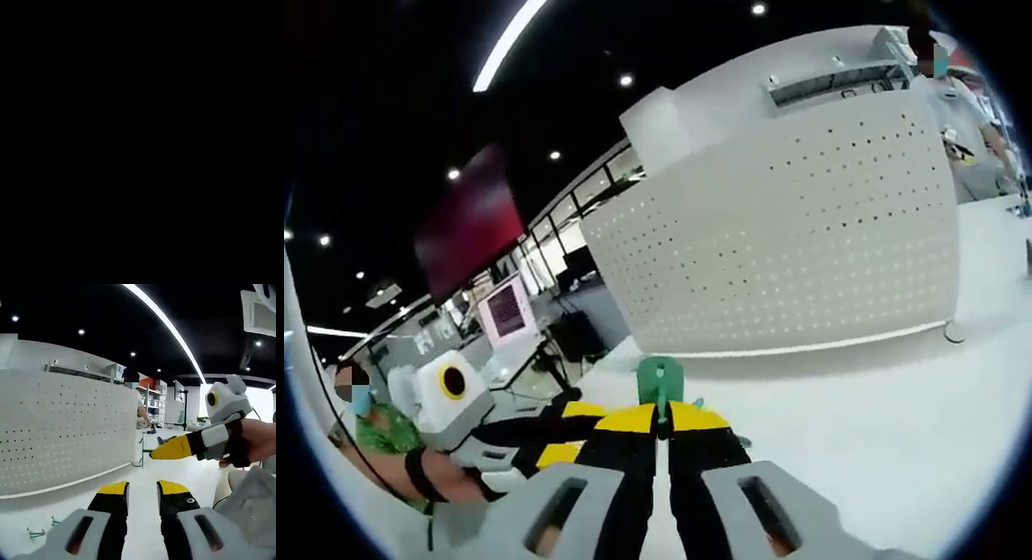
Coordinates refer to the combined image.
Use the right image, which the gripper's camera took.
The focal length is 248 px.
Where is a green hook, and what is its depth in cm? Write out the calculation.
Position in the image: (661, 381)
Edge pixels: (638, 389), (684, 389)
Size in the image = 684 − 638 = 46 px
Actual size ≈ 2.5 cm
Depth = focal length × actual size / size in the image = 248 × 2.5 / 46 = 13.5 cm
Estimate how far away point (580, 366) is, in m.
2.62
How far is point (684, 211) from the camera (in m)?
0.39
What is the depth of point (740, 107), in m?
2.04
